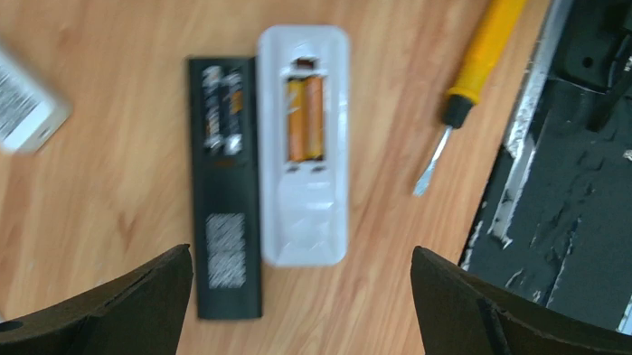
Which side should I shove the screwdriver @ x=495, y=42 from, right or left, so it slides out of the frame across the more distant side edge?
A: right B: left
A
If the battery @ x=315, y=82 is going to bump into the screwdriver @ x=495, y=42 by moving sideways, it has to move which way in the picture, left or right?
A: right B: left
A
